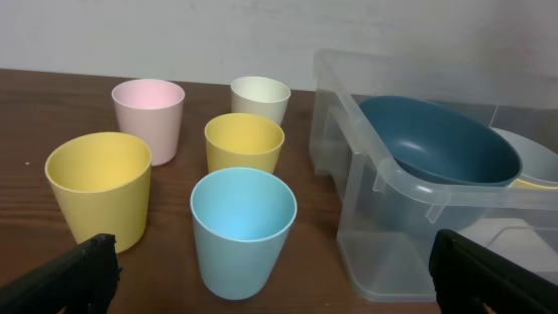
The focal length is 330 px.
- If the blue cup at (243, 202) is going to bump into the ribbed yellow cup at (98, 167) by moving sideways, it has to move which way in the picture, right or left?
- Left
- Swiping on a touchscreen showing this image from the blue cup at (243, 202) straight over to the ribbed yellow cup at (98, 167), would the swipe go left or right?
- Left
